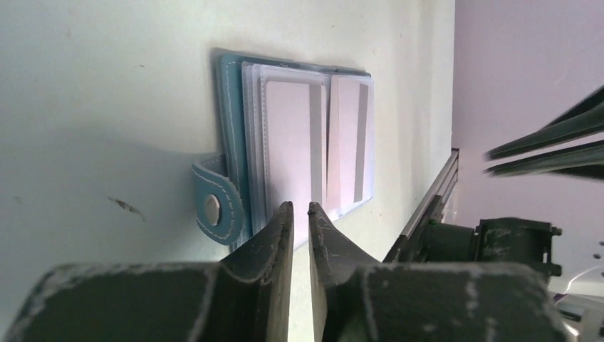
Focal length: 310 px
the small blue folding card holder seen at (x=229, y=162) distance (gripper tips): 4.1cm
